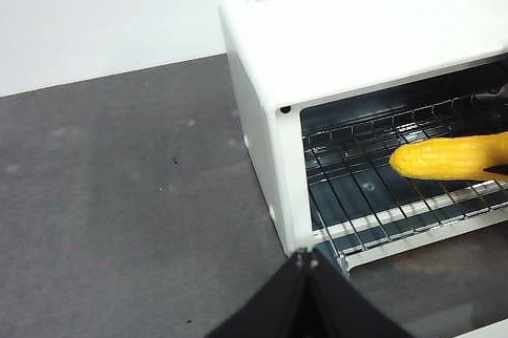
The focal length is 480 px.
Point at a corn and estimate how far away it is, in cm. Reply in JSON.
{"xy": [444, 159], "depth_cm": 39.3}
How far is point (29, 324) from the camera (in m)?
0.441
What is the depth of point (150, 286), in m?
0.464
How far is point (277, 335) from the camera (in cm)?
8.4
